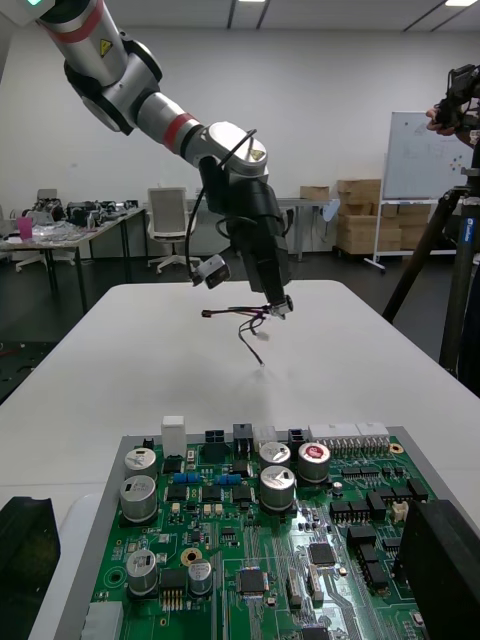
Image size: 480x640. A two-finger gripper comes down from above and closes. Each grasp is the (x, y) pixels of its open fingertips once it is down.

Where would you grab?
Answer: [[326, 539], [395, 544]]

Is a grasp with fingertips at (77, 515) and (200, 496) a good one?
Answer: Yes

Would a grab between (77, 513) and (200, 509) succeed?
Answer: Yes

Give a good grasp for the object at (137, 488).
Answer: [[100, 515], [178, 496]]

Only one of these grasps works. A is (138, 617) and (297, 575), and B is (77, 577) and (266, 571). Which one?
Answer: B

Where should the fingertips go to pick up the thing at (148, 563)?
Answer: [[88, 596], [247, 564]]

